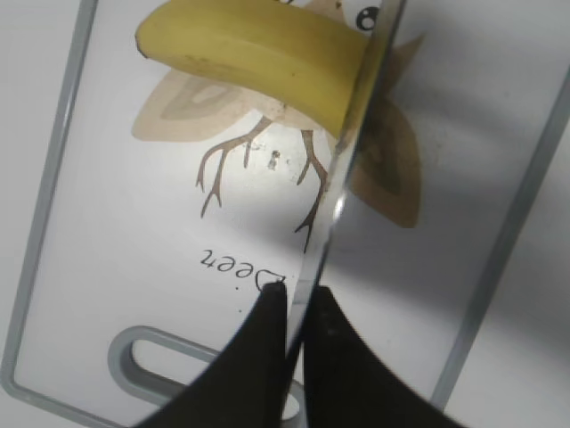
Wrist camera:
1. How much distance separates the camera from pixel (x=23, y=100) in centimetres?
21.6
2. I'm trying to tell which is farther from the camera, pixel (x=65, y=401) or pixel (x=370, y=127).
pixel (x=65, y=401)
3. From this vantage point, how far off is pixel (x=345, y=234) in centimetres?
20.5
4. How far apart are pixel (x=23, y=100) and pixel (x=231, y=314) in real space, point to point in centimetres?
14.6
